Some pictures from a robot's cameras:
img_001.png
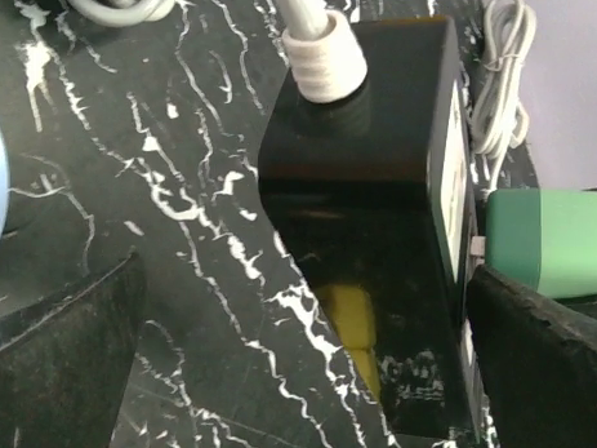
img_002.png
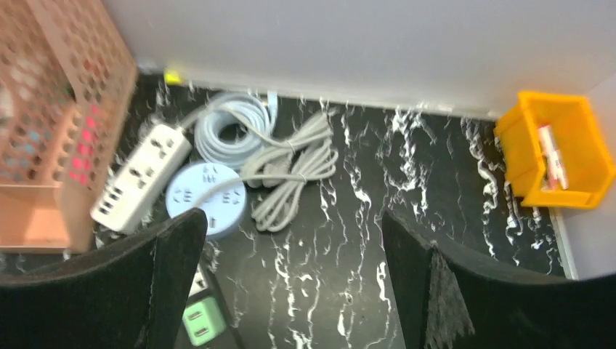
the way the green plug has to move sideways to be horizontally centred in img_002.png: right.
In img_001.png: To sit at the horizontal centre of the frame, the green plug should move left.
